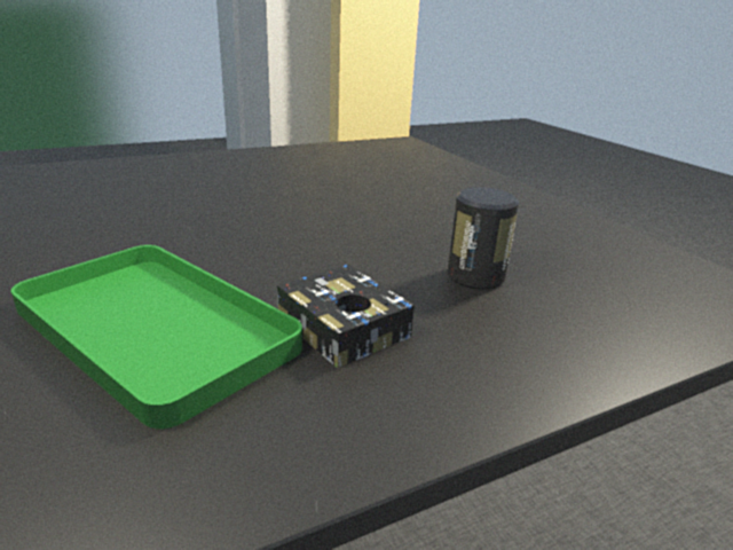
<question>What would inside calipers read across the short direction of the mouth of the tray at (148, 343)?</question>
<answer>0.163 meters.</answer>
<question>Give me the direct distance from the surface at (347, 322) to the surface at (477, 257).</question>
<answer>0.212 meters.</answer>
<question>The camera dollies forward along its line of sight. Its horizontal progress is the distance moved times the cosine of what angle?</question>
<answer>27°.</answer>
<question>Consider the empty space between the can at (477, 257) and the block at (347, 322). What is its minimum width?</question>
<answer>0.127 meters.</answer>
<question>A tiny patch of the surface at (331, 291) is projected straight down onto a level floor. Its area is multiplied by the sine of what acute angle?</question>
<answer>90°.</answer>
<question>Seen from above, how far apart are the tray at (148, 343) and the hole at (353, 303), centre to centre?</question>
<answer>0.206 meters.</answer>
